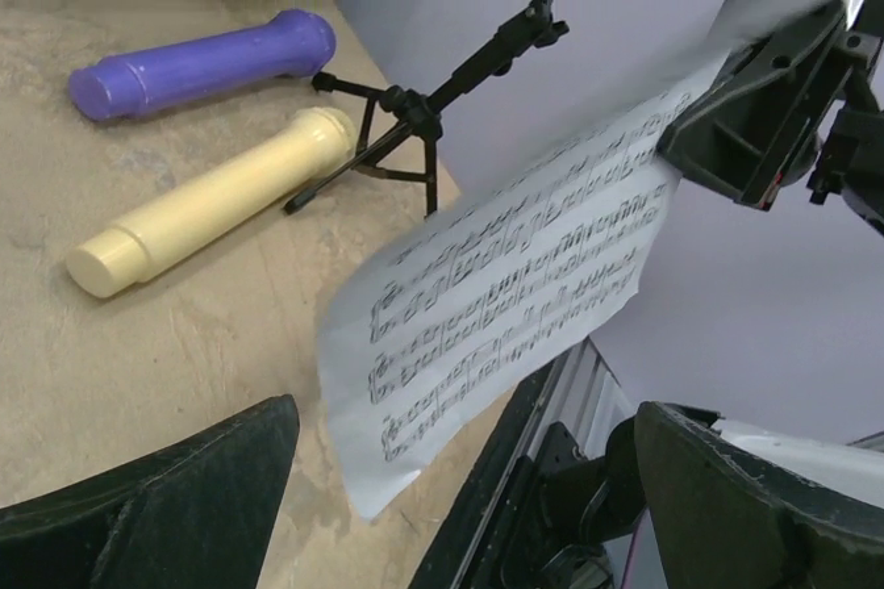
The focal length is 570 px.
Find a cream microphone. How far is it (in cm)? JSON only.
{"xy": [170, 229], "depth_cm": 27.5}
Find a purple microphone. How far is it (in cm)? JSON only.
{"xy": [150, 79], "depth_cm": 30.6}
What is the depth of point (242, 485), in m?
0.115
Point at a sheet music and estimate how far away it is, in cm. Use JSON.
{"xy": [495, 285], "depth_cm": 22.2}
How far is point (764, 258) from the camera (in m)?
0.620
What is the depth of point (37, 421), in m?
0.221
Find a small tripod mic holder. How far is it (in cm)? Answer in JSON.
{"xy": [529, 32], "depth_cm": 38.2}
